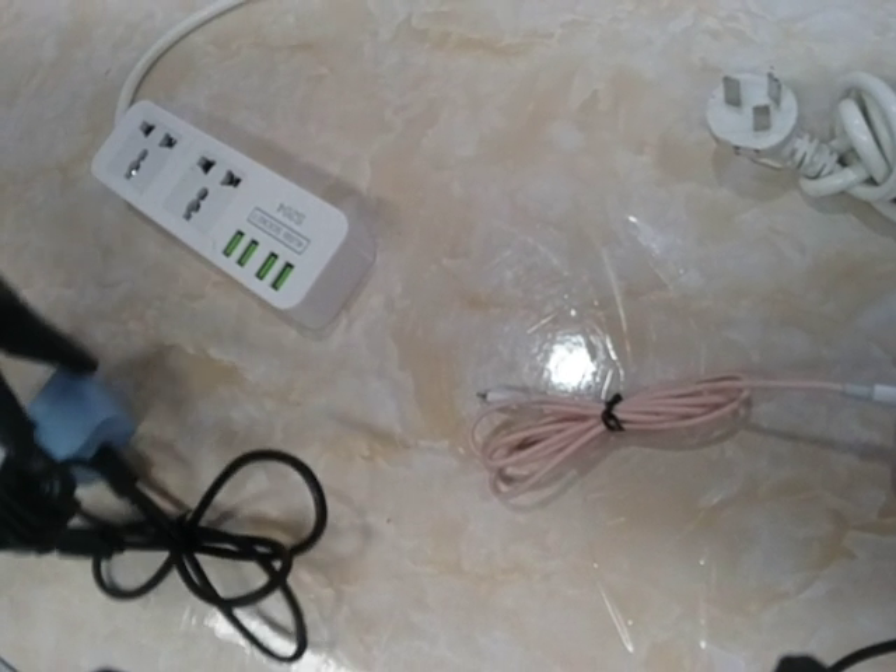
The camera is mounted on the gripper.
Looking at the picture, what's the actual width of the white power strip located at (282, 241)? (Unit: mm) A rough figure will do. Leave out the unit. 48
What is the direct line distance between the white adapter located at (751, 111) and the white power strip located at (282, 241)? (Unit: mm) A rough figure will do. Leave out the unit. 196
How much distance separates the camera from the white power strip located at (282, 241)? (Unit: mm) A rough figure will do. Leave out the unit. 298
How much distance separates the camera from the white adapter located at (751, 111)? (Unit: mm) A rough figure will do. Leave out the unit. 253
